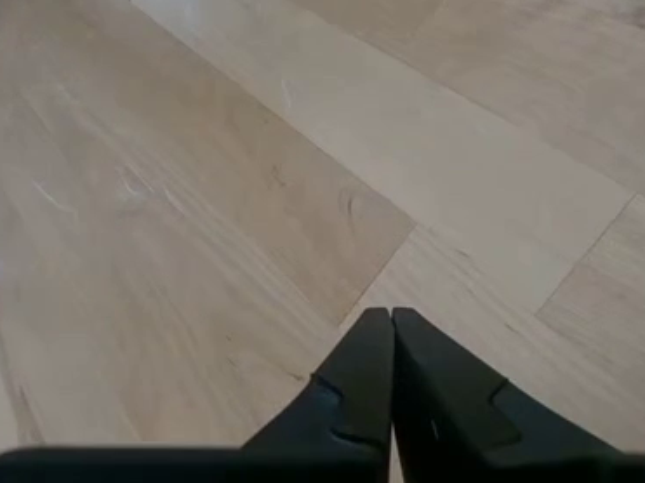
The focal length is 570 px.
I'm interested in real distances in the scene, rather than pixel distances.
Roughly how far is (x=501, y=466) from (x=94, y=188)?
29.5cm

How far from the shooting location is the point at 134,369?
25.3 cm

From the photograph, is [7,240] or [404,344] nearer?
[404,344]

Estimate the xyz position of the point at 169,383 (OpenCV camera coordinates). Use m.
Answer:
(-0.064, 0.060, 0.240)

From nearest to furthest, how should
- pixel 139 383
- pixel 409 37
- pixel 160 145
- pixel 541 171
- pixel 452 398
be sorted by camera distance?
1. pixel 452 398
2. pixel 541 171
3. pixel 409 37
4. pixel 139 383
5. pixel 160 145

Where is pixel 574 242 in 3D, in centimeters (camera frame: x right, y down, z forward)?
(7.8, 0.0, 17.1)

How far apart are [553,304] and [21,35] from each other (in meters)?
0.411

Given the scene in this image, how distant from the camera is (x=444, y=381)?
0.240 ft

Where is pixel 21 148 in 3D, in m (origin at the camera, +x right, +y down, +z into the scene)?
(-0.192, -0.060, 0.361)

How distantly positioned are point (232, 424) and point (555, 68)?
0.176 metres

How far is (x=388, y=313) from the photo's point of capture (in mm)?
100

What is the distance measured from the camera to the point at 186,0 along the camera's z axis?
0.314 m

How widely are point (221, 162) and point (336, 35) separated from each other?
0.078 meters

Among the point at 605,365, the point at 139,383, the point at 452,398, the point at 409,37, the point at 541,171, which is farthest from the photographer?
the point at 139,383

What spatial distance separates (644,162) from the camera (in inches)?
6.56

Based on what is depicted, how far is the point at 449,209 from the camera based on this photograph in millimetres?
196

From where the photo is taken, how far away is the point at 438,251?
0.635 feet

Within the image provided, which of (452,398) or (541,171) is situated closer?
(452,398)

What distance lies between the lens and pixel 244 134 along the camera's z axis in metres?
0.260

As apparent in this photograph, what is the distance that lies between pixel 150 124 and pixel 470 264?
0.633ft

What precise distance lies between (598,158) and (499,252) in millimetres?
43

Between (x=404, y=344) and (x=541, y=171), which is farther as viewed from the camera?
(x=541, y=171)

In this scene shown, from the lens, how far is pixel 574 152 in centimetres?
17.9
